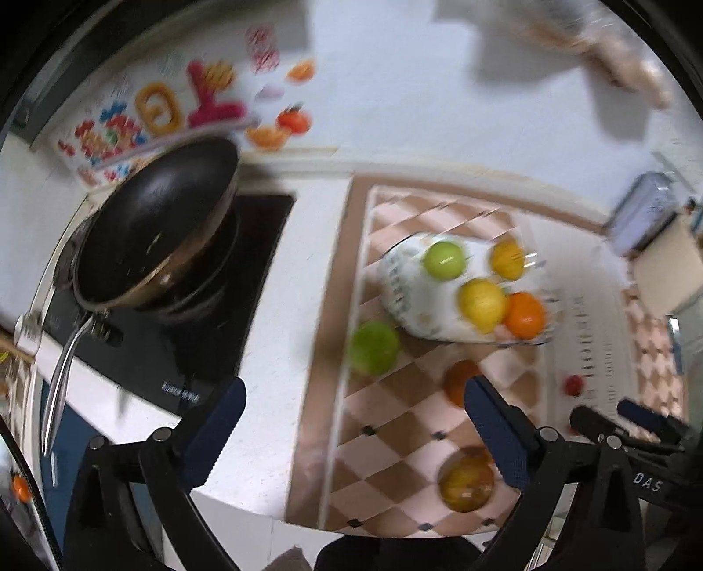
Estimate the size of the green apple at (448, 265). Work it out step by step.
Actual size ~ 5.3 cm
Edge pixels: (432, 244), (457, 277)
Size in pixels = sqrt((457 - 432)**2 + (277 - 244)**2) = 41 px
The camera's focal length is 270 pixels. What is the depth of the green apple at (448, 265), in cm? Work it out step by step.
Distance from the camera = focal length * actual size / size in pixels = 270 * 5.3 / 41 = 34.9 cm
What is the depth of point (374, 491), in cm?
24.8
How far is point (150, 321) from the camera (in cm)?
34.6
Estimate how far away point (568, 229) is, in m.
0.408
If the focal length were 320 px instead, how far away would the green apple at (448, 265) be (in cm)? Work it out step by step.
Distance from the camera = focal length * actual size / size in pixels = 320 * 5.3 / 41 = 41.4 cm
